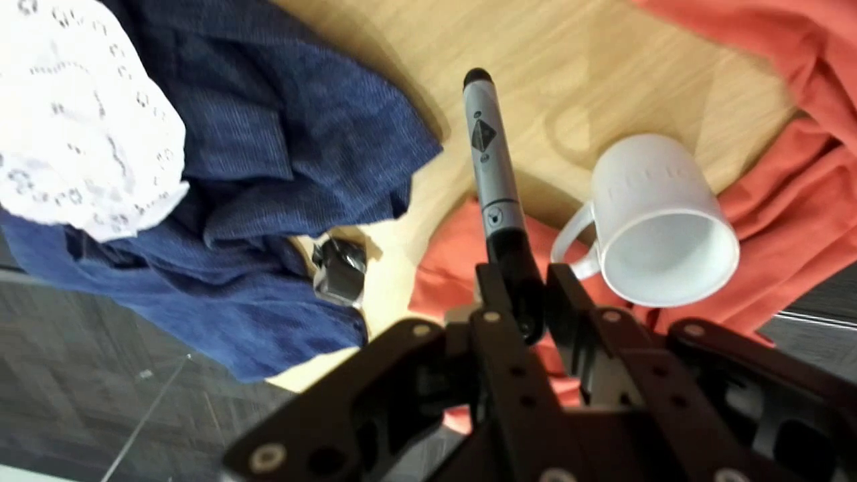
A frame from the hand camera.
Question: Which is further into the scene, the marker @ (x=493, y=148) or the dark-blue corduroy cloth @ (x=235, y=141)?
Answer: The dark-blue corduroy cloth sits farther back.

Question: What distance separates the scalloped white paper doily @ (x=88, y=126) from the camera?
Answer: Around 40.2 centimeters.

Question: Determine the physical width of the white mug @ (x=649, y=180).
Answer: Looks like 11.8 centimeters.

